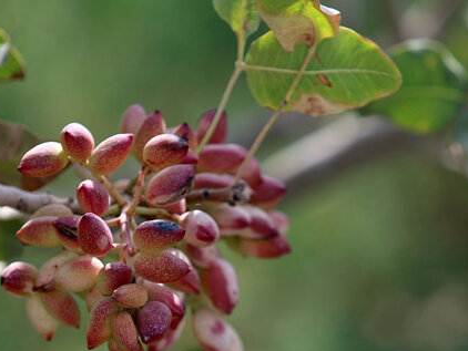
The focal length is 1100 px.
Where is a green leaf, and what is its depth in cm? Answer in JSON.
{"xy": [323, 75], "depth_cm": 47.0}
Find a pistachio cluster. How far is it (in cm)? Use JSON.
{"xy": [148, 236], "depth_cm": 41.8}
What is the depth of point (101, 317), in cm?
41.5
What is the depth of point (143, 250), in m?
0.42
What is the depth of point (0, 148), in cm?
51.6
